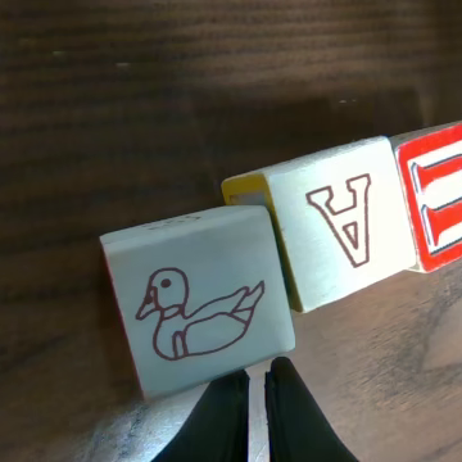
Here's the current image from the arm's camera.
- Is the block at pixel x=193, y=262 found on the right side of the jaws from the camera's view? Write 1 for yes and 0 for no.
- 0
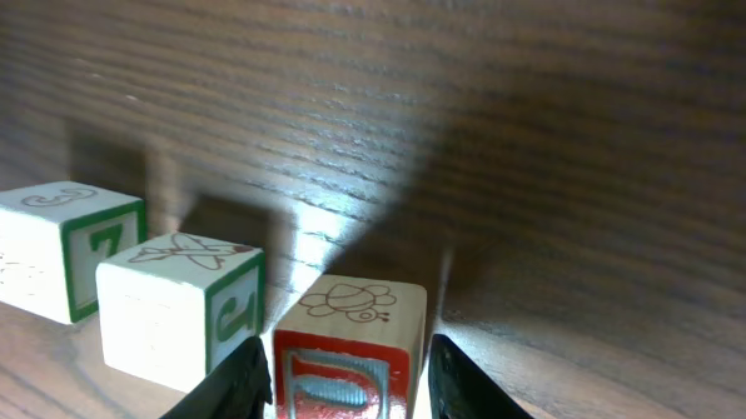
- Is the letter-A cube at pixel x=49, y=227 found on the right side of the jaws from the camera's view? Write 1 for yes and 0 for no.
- 0
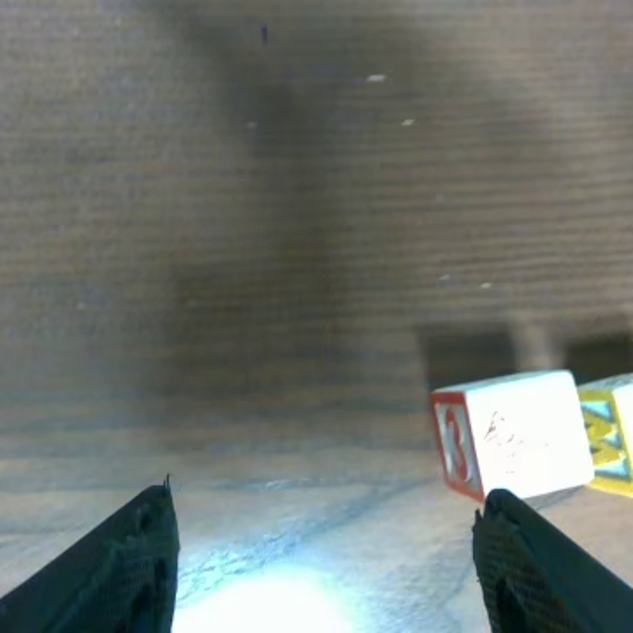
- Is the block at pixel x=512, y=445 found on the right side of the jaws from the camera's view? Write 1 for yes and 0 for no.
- 1
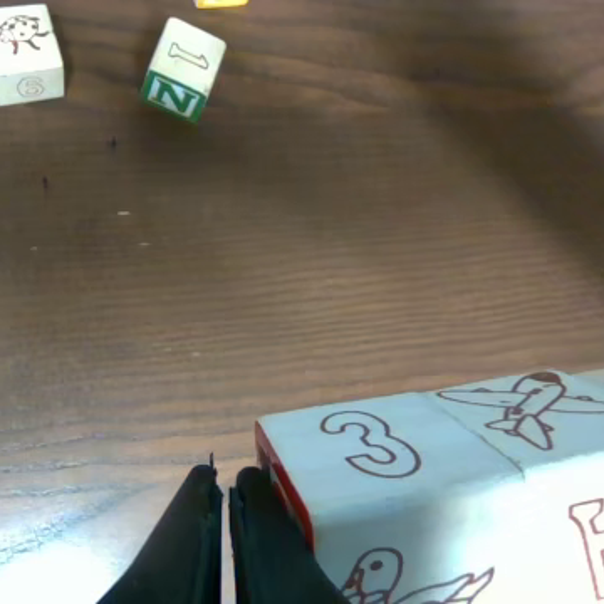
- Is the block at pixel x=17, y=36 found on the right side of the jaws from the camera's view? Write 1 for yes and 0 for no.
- 0
